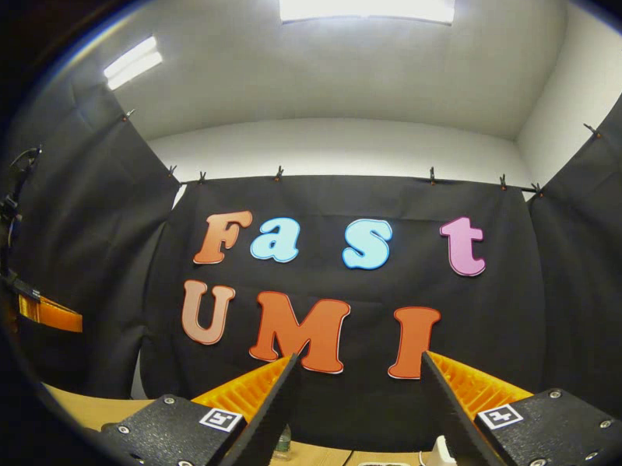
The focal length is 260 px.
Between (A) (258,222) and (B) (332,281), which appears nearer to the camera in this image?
(B) (332,281)

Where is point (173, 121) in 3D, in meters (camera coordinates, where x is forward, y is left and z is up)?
(2.622, 1.904, 1.658)

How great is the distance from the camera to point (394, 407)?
58.5 cm

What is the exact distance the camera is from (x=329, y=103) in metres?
2.221

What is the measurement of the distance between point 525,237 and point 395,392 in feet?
2.746

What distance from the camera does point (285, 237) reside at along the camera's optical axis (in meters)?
0.989

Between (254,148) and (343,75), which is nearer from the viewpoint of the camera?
(343,75)

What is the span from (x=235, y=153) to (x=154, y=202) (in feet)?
4.701

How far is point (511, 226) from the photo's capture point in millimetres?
775

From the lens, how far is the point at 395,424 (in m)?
0.549

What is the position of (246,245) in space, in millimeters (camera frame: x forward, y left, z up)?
(1022, 273, -56)

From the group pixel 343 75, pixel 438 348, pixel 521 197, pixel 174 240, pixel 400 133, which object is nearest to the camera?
pixel 438 348

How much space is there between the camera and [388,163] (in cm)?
198.1

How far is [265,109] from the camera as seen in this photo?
2.407 meters

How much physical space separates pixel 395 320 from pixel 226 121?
298.0 centimetres

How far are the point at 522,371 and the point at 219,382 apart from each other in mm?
1132

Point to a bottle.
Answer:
(282, 441)

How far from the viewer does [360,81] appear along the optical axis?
1.886m

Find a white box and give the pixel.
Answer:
(437,464)
